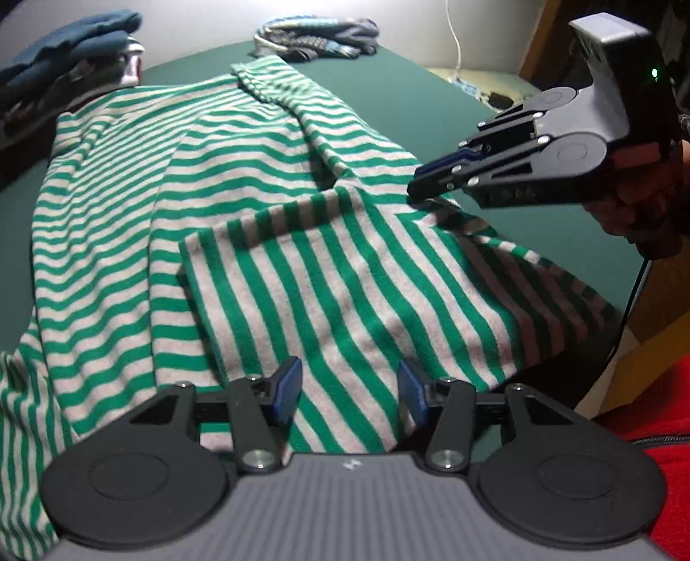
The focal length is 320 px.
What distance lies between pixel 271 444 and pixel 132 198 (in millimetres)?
263

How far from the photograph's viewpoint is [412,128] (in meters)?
0.338

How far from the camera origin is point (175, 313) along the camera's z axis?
163 mm

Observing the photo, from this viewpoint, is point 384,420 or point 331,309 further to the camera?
point 331,309

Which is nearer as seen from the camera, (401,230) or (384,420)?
(384,420)

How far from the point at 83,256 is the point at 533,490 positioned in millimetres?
299

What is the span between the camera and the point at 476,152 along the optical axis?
20.1cm

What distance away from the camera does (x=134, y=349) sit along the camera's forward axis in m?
0.157

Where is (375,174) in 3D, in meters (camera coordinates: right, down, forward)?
(0.016, -0.086, 0.238)

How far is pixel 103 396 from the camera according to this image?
13.8cm

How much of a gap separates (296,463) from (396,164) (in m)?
0.237

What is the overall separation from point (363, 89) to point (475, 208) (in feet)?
0.819

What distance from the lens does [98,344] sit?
15.8 cm

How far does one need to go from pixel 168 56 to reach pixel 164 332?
623mm

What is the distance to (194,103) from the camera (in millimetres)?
327

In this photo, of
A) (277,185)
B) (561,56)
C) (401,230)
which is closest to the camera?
(401,230)

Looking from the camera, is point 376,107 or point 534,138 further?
point 376,107

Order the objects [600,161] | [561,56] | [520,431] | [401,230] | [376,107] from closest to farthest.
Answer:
[520,431]
[600,161]
[401,230]
[376,107]
[561,56]

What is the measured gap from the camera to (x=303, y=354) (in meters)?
0.165

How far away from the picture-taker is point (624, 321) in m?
0.226

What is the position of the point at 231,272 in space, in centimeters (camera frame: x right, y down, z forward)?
(-6.9, -0.8, 17.3)

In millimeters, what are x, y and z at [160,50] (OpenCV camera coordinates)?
(-384, -466, 416)

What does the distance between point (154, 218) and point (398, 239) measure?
171 mm
